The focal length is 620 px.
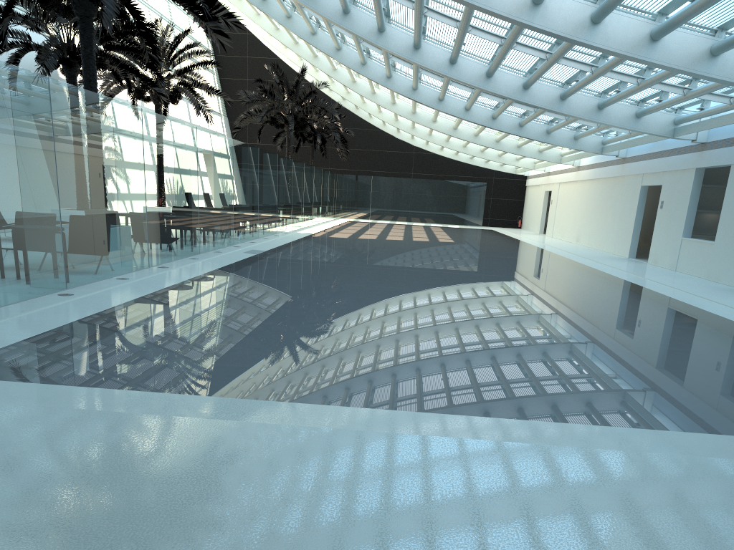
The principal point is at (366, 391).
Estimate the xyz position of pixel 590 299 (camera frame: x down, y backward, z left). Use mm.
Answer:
(-1596, -10896, -3893)

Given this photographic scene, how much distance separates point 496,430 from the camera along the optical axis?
170 inches

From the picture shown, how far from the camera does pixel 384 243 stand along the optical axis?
840 inches

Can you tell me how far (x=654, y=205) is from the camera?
29.7 metres

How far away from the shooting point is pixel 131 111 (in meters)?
10.1

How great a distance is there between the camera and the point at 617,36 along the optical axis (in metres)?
9.71

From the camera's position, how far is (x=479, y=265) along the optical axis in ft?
51.6

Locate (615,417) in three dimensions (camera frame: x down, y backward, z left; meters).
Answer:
(0.20, -4.78, -1.90)

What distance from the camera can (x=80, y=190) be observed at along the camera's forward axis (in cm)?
873

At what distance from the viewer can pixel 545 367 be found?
612cm

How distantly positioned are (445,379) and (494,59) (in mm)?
11360

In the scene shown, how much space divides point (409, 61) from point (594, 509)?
15176 mm

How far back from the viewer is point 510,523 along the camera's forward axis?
3.00 metres

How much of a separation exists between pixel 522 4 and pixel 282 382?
805 cm

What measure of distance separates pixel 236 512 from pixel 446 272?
11.5m

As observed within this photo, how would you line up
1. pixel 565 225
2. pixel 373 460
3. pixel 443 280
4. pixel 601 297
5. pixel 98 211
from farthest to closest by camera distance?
1. pixel 565 225
2. pixel 443 280
3. pixel 601 297
4. pixel 98 211
5. pixel 373 460

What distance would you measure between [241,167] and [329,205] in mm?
19718

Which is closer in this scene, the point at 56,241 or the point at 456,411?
the point at 456,411

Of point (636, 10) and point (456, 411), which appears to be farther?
point (636, 10)

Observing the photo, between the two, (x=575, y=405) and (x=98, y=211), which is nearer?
(x=575, y=405)

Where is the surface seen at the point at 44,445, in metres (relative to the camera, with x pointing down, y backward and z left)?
(0.31, -3.57, 1.84)

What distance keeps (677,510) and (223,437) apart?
2.58 m

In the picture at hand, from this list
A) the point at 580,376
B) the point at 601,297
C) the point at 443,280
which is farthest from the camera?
the point at 443,280
